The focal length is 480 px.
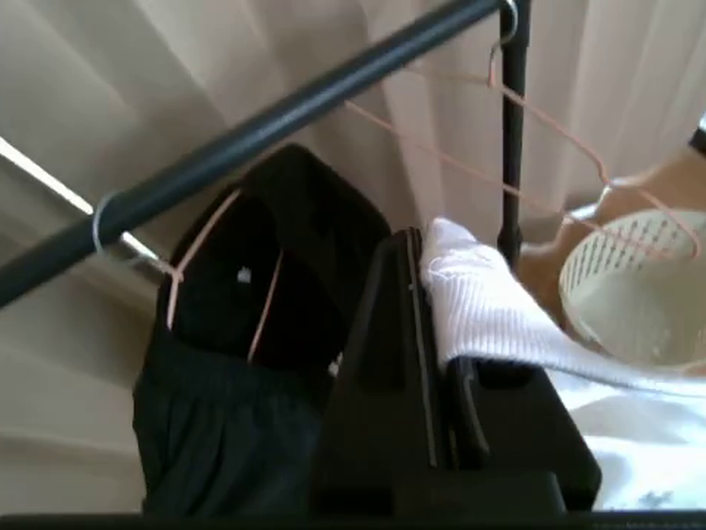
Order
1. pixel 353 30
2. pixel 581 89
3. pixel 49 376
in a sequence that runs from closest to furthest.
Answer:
1. pixel 353 30
2. pixel 49 376
3. pixel 581 89

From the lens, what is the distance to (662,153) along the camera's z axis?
1.396 m

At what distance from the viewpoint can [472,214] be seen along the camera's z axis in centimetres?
112.5

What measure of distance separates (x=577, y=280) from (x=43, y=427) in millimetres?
1203

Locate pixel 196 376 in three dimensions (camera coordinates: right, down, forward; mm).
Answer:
(-120, 87, 386)

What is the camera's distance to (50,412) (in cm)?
76.7

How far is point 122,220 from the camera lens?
1.018 feet

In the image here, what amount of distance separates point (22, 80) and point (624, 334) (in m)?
1.345

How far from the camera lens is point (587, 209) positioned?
1.413 meters

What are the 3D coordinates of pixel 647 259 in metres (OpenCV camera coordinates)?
(0.788, -0.014, 1.213)

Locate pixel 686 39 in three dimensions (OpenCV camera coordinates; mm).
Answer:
(721, -489, 974)

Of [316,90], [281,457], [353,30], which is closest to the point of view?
[316,90]

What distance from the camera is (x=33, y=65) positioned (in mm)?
450

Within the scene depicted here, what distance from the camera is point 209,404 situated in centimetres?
40.4

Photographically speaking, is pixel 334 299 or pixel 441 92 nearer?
pixel 334 299

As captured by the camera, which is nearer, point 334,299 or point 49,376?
point 334,299

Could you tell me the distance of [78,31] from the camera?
45.0cm

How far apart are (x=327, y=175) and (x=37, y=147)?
29.5 cm

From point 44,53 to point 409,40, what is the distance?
0.344m

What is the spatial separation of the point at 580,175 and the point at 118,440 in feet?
3.993

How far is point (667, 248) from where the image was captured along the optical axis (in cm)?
115.2

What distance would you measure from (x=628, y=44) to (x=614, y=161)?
438 mm

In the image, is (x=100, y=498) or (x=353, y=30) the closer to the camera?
(x=353, y=30)
